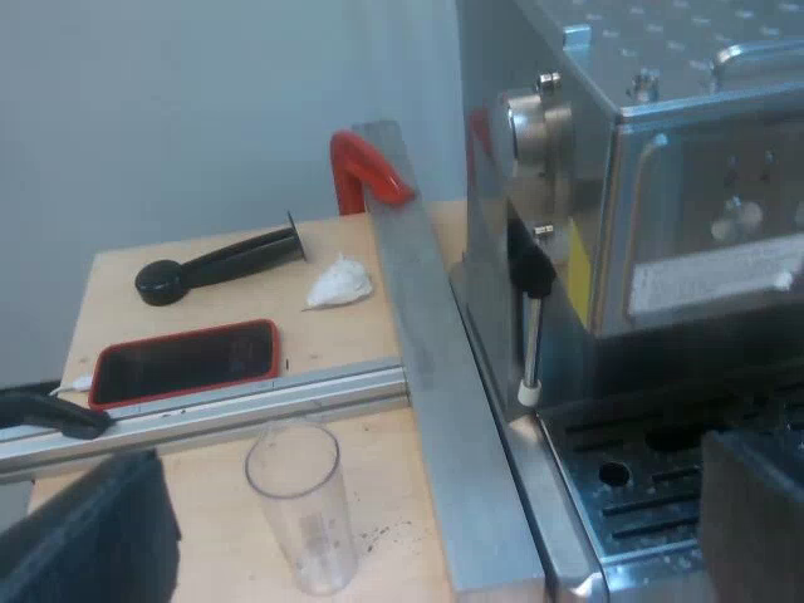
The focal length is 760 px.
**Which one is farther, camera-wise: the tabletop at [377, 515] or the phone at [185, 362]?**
phone

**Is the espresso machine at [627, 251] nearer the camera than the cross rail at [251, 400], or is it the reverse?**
espresso machine

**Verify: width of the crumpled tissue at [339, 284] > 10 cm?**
No.

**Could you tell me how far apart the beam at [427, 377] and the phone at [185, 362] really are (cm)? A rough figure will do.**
22

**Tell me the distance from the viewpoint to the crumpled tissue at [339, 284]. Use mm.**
684

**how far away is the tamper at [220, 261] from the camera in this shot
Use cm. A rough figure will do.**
72

